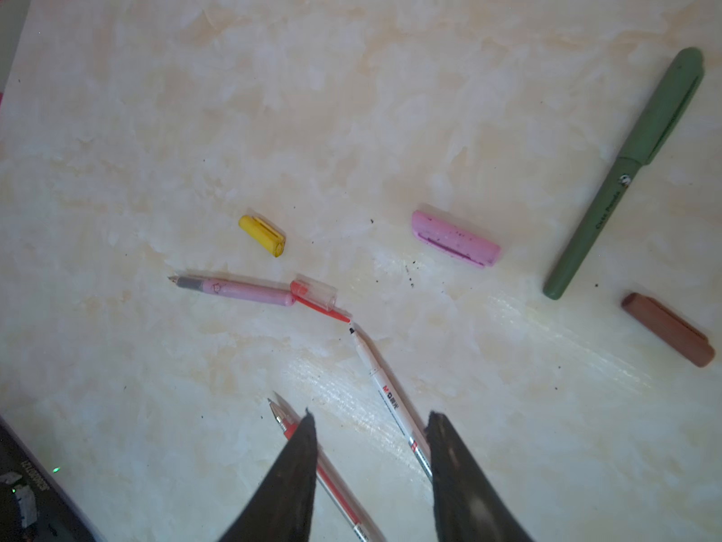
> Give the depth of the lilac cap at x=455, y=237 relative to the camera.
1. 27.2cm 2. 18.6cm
2. 18.6cm
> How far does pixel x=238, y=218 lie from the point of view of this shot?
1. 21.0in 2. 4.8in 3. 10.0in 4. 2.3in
3. 10.0in
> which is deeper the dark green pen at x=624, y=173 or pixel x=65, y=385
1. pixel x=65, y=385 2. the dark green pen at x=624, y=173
1. pixel x=65, y=385
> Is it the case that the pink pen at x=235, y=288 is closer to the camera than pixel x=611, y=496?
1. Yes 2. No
2. No
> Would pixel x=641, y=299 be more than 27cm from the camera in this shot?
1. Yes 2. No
2. No
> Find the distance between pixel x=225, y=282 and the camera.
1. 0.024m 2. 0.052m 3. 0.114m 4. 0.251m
4. 0.251m
